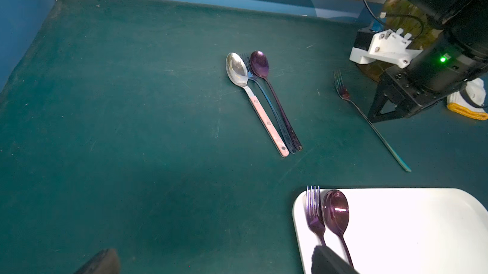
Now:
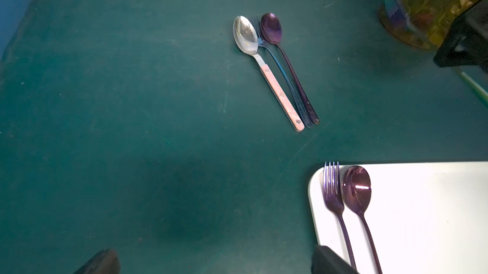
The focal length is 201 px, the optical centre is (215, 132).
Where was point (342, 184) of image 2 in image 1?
[323, 207]
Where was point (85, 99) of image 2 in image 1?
[87, 122]
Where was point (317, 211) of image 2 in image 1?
[301, 233]
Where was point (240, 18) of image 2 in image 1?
[232, 54]
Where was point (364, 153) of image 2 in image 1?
[342, 178]
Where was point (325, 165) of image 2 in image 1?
[308, 189]
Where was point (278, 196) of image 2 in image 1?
[266, 217]
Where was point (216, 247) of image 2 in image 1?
[207, 267]
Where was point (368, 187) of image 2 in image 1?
[346, 209]
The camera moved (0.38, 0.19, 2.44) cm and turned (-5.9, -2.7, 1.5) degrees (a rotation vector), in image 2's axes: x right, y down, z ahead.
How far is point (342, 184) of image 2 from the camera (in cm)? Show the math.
In image 1: (323, 207)
Lens distortion: small
With the camera's turn undone = (323, 207) rotated by (5.9, 2.7, -1.5) degrees = (333, 183)
Parallax in x = 333 − 342 = -9 px, too small to triangulate
Estimated depth ≈ 24.4 cm
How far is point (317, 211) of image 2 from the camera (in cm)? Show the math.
In image 1: (301, 233)
Lens distortion: small, but non-square pixels can throw off triangulation
Estimated depth ≈ 24.2 cm
